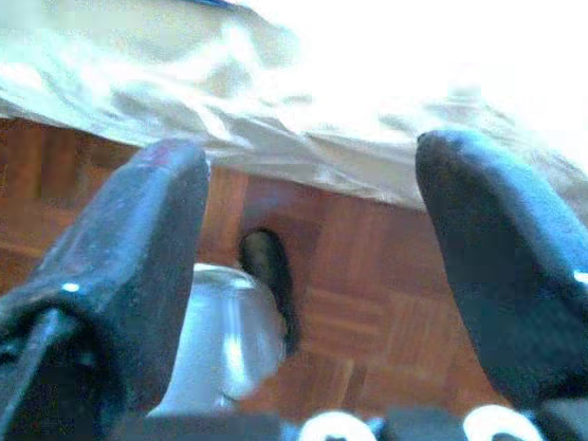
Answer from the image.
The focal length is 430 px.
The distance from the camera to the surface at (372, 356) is 27.0 inches.
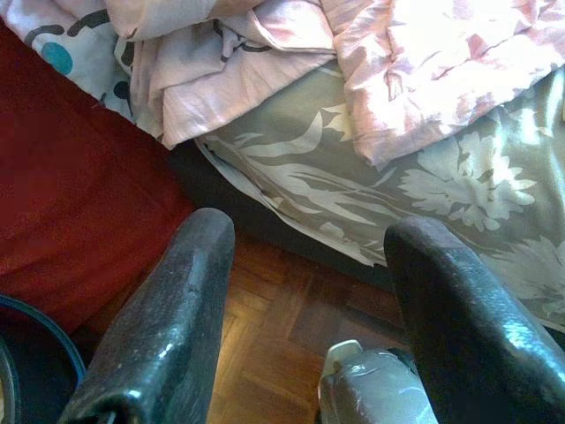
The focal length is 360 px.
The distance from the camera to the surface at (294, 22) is 12.0 inches.
